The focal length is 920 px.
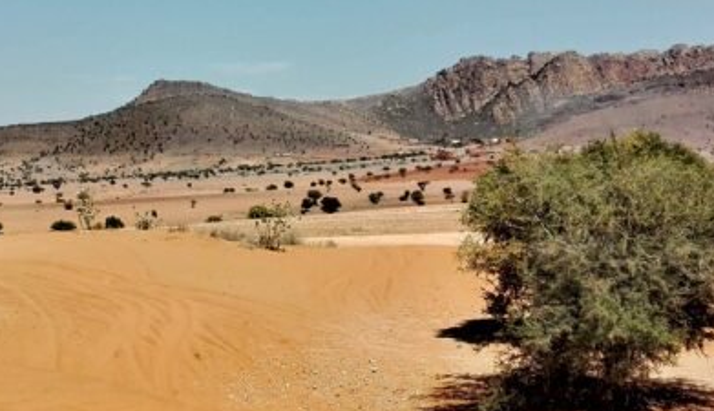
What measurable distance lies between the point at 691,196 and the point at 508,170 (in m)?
5.90

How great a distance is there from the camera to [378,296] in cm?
2479

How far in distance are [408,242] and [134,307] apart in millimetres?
17816

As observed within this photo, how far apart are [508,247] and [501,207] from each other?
1.23m

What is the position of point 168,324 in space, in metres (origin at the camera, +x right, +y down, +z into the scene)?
(-4.17, 2.64, 20.04)

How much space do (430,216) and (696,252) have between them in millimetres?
37997

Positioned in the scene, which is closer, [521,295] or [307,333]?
[521,295]

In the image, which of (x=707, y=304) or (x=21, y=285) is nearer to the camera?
(x=707, y=304)

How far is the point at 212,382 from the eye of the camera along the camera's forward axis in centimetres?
1594

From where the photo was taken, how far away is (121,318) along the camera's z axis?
20465 mm

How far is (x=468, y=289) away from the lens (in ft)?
84.3

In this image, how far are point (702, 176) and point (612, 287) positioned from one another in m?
3.07

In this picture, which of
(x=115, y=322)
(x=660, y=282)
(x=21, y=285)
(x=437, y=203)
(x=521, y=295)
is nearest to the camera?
(x=660, y=282)

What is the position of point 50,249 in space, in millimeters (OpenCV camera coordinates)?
(-10359, 1494, 30043)

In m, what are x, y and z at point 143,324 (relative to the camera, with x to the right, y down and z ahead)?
(-4.73, 2.64, 19.96)

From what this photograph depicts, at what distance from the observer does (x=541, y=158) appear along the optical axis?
16737 millimetres

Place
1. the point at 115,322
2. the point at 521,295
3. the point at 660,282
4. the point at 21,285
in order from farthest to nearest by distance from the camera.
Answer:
the point at 21,285, the point at 115,322, the point at 521,295, the point at 660,282

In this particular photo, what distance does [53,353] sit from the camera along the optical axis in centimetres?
1726

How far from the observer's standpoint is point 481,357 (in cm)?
1800

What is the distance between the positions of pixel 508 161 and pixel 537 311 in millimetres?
6806

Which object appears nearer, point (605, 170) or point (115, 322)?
point (605, 170)

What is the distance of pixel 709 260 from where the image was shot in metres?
12.7

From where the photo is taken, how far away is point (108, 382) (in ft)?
48.4
